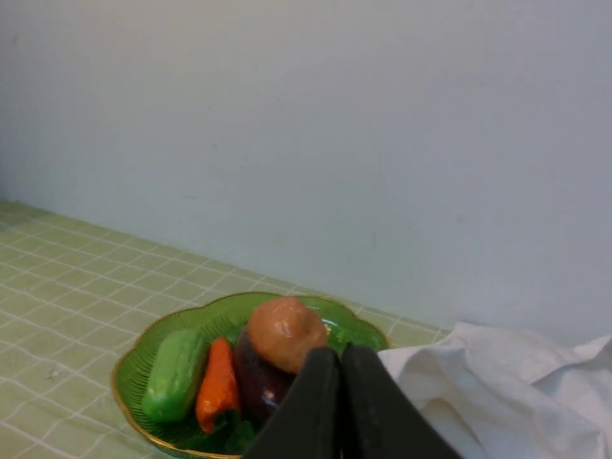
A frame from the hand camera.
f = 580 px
Pixel [403, 90] vs pixel [248, 167]: is the first one farther from the camera? No
How far is pixel [185, 299] from me, looking through this camera? 67.9 centimeters
Is the distance from the camera to pixel [285, 438] smaller than the distance from the camera to pixel [76, 78]? Yes
